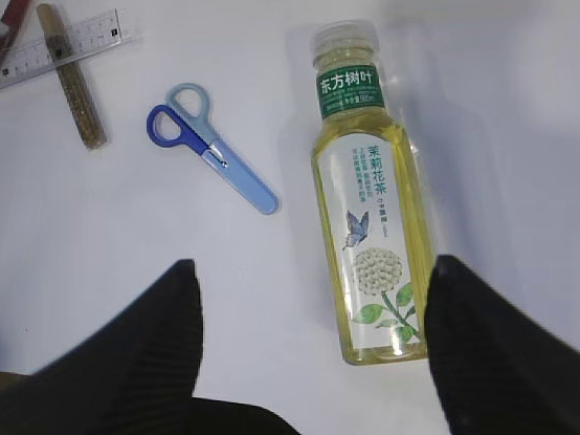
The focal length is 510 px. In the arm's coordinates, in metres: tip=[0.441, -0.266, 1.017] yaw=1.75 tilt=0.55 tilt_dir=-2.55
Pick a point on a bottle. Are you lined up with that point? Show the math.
Bottle: pixel (380, 256)
Where the gripper would land: (377, 229)
Error right in the picture ≈ 0.001 m
Error up in the picture ≈ -0.014 m
Picture right, in the arm's axes = (cos(yaw), sin(yaw)) = (cos(1.75), sin(1.75)) = (-0.178, 0.984)
Picture up, in the arm's axes = (-sin(yaw), cos(yaw)) = (-0.984, -0.178)
Move = error right × picture right + error up × picture up = 0.001 × (-0.178, 0.984) + (-0.014) × (-0.984, -0.178) = (0.014, 0.003) m
Target = tip + move = (0.441, -0.266) + (0.014, 0.003) = (0.455, -0.263) m
Distance to move = √(0.014² + 0.003²) = 0.014 m
Lined up (within 0.02 m)? 0.014 < 0.02, so yes
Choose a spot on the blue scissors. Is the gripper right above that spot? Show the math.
Blue scissors: pixel (199, 135)
Where the gripper would land: (377, 229)
Error right in the picture ≈ -0.137 m
Error up in the picture ≈ 0.065 m
Picture right, in the arm's axes = (cos(yaw), sin(yaw)) = (cos(1.75), sin(1.75)) = (-0.178, 0.984)
Picture up, in the arm's axes = (-sin(yaw), cos(yaw)) = (-0.984, -0.178)
Move = error right × picture right + error up × picture up = -0.137 × (-0.178, 0.984) + 0.065 × (-0.984, -0.178) = (-0.040, -0.146) m
Target = tip + move = (0.441, -0.266) + (-0.040, -0.146) = (0.401, -0.412) m
Distance to move = √((-0.040)² + (-0.146)²) = 0.151 m
Lined up (within 0.02 m)? 0.151 ≥ 0.02, so no
